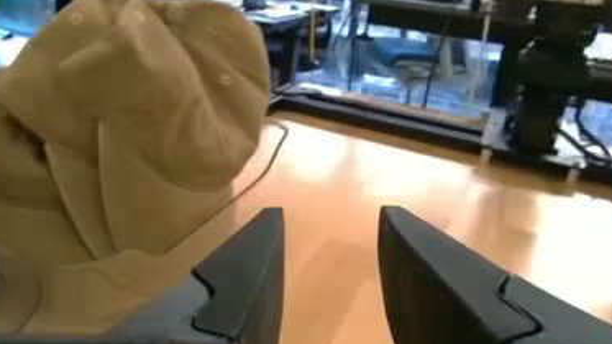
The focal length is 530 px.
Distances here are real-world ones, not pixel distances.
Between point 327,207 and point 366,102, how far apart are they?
344 mm

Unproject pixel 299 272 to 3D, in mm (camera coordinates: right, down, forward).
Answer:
(-6, 82, 439)

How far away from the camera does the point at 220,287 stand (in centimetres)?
7.1

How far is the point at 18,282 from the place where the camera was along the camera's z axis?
0.351 metres

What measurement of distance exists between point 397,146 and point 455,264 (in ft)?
2.199

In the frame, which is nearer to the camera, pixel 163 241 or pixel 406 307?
pixel 406 307

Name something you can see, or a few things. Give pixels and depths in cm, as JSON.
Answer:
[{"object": "tan hat", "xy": [105, 136], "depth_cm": 31.5}]

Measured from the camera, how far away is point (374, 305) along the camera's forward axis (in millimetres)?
414

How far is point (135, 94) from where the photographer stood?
11.92 inches

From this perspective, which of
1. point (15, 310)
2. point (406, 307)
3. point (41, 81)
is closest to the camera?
point (406, 307)

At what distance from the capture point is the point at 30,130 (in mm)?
326

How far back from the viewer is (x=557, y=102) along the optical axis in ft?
2.247

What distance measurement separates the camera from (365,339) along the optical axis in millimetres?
377

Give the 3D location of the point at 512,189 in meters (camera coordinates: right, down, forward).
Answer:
(0.245, 0.020, 0.651)

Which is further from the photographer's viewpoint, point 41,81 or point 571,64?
point 571,64

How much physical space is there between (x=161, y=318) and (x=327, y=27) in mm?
2488

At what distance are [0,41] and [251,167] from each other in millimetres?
4107

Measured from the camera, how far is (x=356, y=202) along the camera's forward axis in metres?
0.569
